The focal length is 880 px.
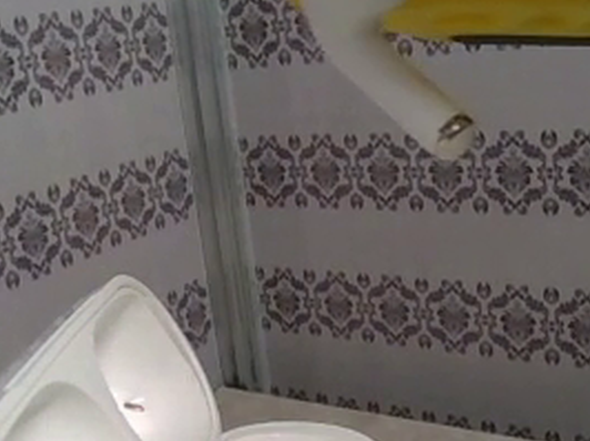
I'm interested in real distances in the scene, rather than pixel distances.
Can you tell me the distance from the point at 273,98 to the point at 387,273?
195mm

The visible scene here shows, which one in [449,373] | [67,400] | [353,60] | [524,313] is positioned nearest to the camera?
[67,400]

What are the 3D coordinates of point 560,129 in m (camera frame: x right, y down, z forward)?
(0.208, -0.070, 0.697)

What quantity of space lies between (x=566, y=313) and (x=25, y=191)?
0.46 m

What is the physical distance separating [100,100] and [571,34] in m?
0.68

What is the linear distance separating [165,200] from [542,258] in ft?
1.15

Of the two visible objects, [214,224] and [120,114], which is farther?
[214,224]

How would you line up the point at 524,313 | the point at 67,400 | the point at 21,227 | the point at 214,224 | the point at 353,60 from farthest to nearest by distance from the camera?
the point at 214,224, the point at 524,313, the point at 21,227, the point at 353,60, the point at 67,400

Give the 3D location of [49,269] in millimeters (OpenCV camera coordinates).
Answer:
(-204, 41, 722)

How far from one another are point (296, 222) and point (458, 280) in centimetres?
17.1

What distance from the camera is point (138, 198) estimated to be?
80.7 cm

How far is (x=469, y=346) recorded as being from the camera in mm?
787

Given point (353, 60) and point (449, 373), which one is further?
point (449, 373)

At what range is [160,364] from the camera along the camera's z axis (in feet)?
0.31

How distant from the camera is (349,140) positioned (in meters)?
0.80

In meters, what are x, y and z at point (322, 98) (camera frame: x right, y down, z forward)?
(0.025, -0.109, 0.804)

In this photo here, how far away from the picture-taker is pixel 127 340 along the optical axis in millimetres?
91

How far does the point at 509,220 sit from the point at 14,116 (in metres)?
0.41

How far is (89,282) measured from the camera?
2.490 ft

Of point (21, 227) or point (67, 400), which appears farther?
point (21, 227)

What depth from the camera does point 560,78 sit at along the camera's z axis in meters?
0.69

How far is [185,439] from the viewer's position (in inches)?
3.48

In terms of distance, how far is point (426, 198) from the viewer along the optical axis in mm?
773
